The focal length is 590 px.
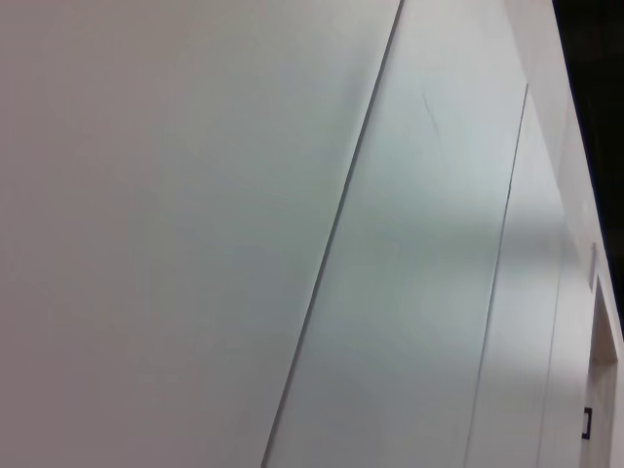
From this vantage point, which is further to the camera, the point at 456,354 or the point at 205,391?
the point at 456,354

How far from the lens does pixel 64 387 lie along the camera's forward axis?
24.7 cm

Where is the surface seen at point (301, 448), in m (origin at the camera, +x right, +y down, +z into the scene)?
(-0.002, 0.136, 0.383)

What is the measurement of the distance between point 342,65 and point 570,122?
3.365 ft

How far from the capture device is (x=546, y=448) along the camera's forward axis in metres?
1.012

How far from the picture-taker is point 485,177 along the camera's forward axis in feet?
2.453

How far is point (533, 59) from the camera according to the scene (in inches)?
39.47

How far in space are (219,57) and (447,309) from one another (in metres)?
0.389

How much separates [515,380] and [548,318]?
0.822ft

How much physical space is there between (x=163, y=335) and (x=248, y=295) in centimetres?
6.6

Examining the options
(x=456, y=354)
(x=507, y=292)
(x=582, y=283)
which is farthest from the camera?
(x=582, y=283)

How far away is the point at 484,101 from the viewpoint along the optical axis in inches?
29.40

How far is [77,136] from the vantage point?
25.4 centimetres

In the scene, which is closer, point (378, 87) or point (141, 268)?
point (141, 268)

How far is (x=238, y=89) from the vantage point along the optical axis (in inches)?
13.47

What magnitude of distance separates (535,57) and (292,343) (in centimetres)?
83.3

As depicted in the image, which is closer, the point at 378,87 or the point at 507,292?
the point at 378,87

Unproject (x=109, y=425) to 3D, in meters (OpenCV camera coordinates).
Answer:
(-0.087, 0.084, 0.265)

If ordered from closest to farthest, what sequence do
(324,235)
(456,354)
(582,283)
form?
(324,235)
(456,354)
(582,283)

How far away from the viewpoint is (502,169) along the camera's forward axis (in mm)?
818

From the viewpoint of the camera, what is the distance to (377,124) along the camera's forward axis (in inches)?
19.27

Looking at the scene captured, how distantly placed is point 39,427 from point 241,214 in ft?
0.500

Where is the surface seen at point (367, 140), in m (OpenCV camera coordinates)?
(0.049, -0.076, 0.472)
